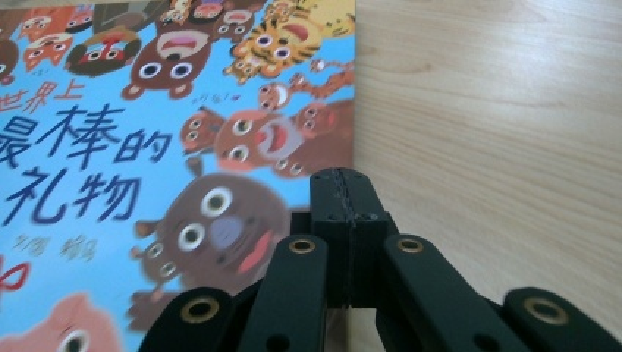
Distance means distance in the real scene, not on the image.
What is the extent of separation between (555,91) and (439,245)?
10.4cm

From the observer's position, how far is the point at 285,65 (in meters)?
0.177

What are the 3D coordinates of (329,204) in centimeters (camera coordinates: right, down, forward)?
(0.5, 0.7, 8.2)

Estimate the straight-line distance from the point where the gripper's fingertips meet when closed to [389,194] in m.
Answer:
0.040

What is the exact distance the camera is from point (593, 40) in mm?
172

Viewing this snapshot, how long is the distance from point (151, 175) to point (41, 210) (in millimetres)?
45

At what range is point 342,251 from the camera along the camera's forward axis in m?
0.074

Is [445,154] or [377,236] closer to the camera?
[377,236]

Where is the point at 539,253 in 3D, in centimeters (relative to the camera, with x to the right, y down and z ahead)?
(8.9, 3.0, 12.3)

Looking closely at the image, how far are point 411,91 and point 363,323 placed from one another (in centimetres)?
12.0

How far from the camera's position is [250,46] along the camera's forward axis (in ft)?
0.606

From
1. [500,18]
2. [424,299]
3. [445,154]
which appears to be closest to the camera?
[424,299]

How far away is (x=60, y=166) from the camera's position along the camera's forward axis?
0.150 metres

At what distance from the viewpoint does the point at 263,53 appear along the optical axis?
0.595 ft

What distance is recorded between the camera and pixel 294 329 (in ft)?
0.156

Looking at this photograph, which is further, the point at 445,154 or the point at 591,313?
the point at 445,154

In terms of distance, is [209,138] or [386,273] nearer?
[386,273]

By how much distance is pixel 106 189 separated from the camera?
138 mm

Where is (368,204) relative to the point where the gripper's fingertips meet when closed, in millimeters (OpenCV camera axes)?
(6, 1, -32)

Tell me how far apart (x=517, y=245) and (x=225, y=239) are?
0.113 meters

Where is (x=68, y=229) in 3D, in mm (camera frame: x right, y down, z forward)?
(-95, 21, 124)

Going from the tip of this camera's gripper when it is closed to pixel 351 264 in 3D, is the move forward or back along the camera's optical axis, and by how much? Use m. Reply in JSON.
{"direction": "back", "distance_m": 0.039}

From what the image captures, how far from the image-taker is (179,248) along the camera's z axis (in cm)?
11.2

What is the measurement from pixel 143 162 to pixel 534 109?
190 millimetres

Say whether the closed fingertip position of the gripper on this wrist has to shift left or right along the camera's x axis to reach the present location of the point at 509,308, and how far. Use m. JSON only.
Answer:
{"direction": "right", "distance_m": 0.026}

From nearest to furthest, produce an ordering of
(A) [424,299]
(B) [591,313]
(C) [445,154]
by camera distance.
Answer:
(A) [424,299] < (B) [591,313] < (C) [445,154]

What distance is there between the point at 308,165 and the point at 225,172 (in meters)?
0.036
